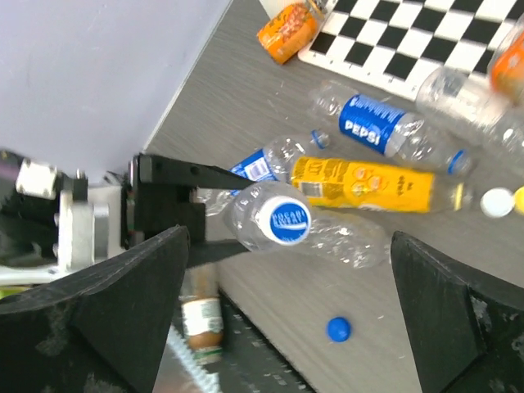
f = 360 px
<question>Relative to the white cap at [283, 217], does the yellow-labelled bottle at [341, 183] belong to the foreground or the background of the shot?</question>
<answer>the background</answer>
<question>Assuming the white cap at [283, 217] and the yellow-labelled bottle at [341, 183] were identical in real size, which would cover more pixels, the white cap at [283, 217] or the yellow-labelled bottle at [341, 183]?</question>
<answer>the white cap</answer>
